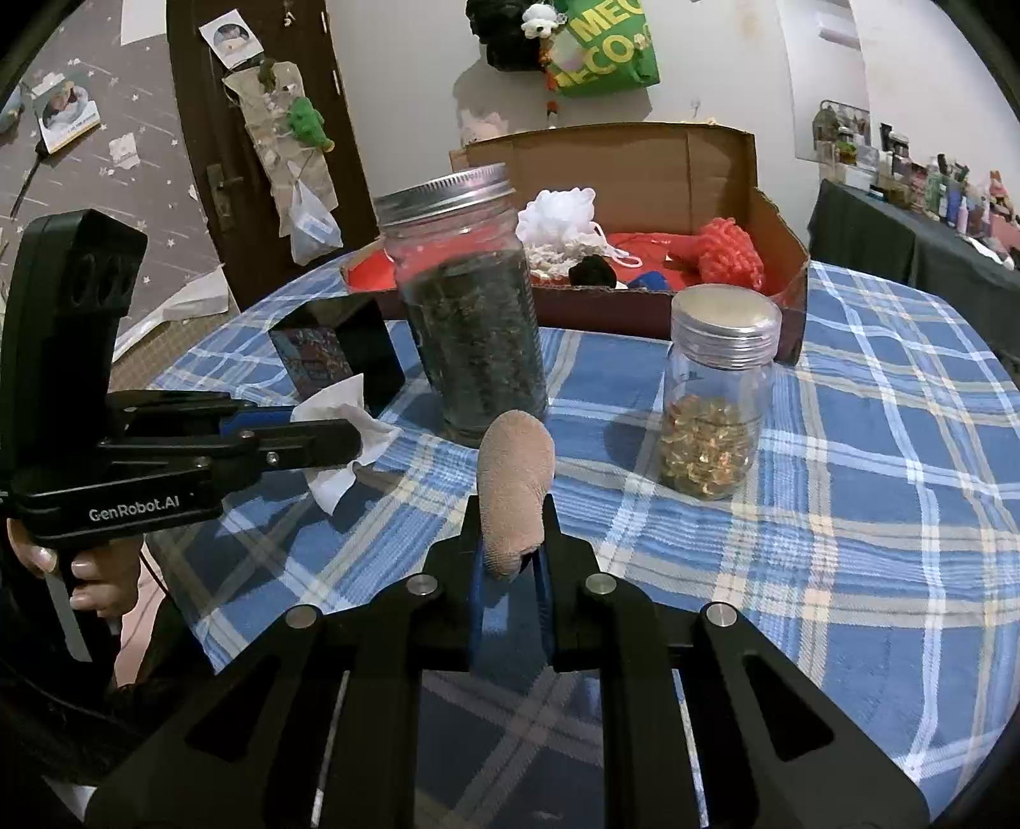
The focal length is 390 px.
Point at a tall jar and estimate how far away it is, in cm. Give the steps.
Pixel: (472, 318)
Endpoints: (410, 327), (532, 289)
Apparent size = √((532 - 410)² + (327 - 289)²) = 128 px
Actual size ≈ 5.4 cm
Depth = focal length · actual size / apparent size = 390 · 5.4 / 128 = 16.5 cm
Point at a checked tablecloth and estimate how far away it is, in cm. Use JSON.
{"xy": [829, 446], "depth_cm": 14.6}
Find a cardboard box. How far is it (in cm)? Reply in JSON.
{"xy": [777, 254], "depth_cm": 22.3}
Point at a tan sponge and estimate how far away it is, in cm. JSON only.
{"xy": [516, 491], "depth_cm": 9.9}
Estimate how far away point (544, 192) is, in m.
0.350
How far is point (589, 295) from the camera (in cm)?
22.7
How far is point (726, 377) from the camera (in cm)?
11.4
